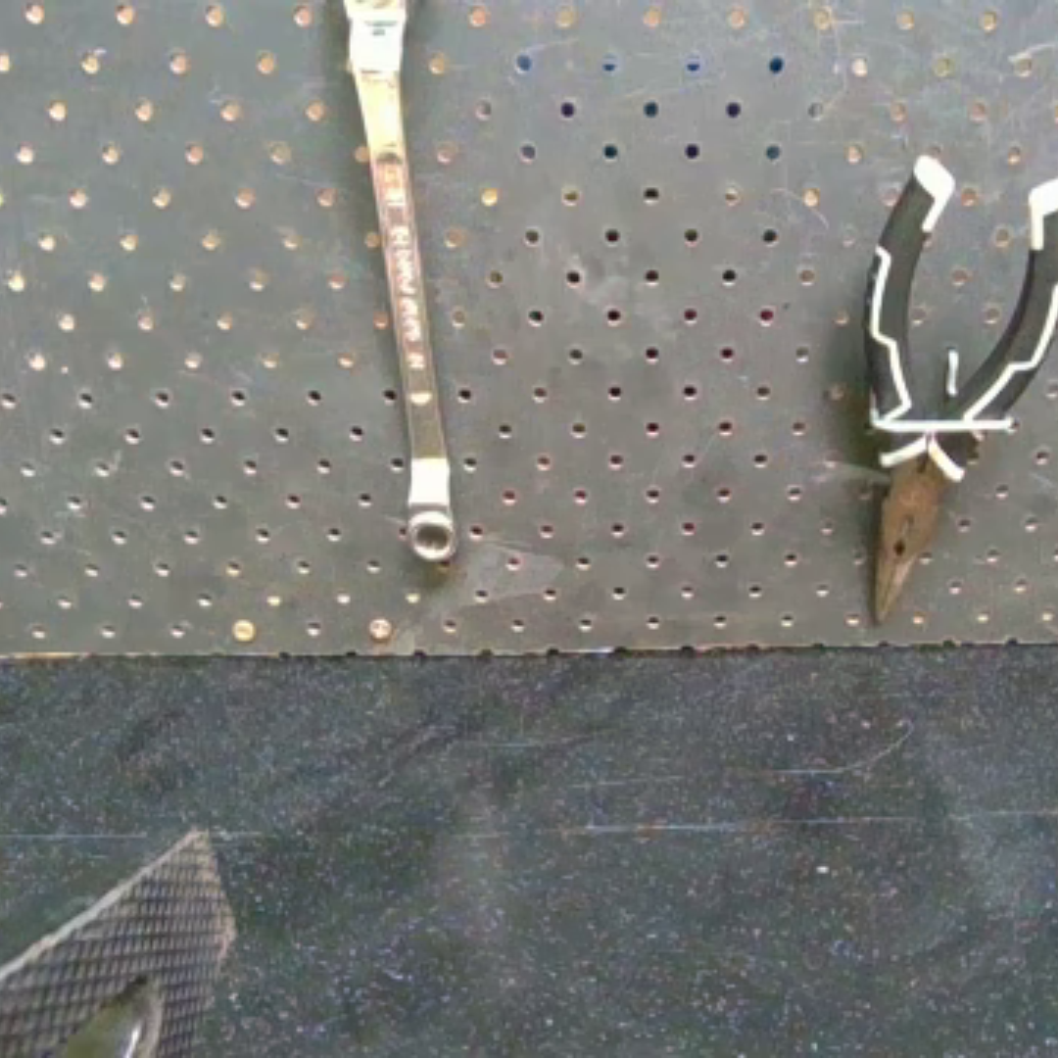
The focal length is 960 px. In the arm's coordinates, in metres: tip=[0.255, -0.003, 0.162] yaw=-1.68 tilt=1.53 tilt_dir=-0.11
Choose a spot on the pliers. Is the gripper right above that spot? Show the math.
Pliers: pixel (924, 395)
Spot straight below the gripper: below the image
Offset right in the image ≈ 0.077 m
Offset up in the image ≈ 0.256 m
Image right, in the arm's axes = (cos(yaw), sin(yaw)) = (cos(-1.68), sin(-1.68)) = (-0.109, -0.994)
Image up, in the arm's axes = (-sin(yaw), cos(yaw)) = (0.994, -0.109)
Move = offset right · image right + offset up · image up = 0.077 · (-0.109, -0.994) + 0.256 · (0.994, -0.109) = (0.246, -0.104) m
New position = tip + move = (0.255, -0.003) + (0.246, -0.104) = (0.501, -0.107) m
Length of the move = √(0.246² + (-0.104)²) = 0.267 m
Lined up (within 0.02 m)? 0.267 ≥ 0.02, so no
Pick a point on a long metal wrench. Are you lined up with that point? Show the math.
Long metal wrench: pixel (433, 483)
Spot straight below the gripper: below the image
Offset right in the image ≈ -0.094 m
Offset up in the image ≈ 0.231 m
Image right, in the arm's axes = (cos(yaw), sin(yaw)) = (cos(-1.68), sin(-1.68)) = (-0.109, -0.994)
Image up, in the arm's axes = (-sin(yaw), cos(yaw)) = (0.994, -0.109)
Move = offset right · image right + offset up · image up = -0.094 · (-0.109, -0.994) + 0.231 · (0.994, -0.109) = (0.240, 0.068) m
New position = tip + move = (0.255, -0.003) + (0.240, 0.068) = (0.495, 0.065) m
Length of the move = √(0.240² + 0.068²) = 0.249 m
Lined up (within 0.02 m)? 0.249 ≥ 0.02, so no
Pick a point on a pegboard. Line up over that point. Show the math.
Pegboard: pixel (74, 415)
Spot straight below the gripper: below the image
Offset right in the image ≈ -0.219 m
Offset up in the image ≈ 0.227 m
Image right, in the arm's axes = (cos(yaw), sin(yaw)) = (cos(-1.68), sin(-1.68)) = (-0.109, -0.994)
Image up, in the arm's axes = (-sin(yaw), cos(yaw)) = (0.994, -0.109)
Move = offset right · image right + offset up · image up = -0.219 · (-0.109, -0.994) + 0.227 · (0.994, -0.109) = (0.250, 0.193) m
New position = tip + move = (0.255, -0.003) + (0.250, 0.193) = (0.505, 0.190) m
Length of the move = √(0.250² + 0.193²) = 0.316 m
Lined up before the move (within 0.02 m)? 0.316 ≥ 0.02, so no
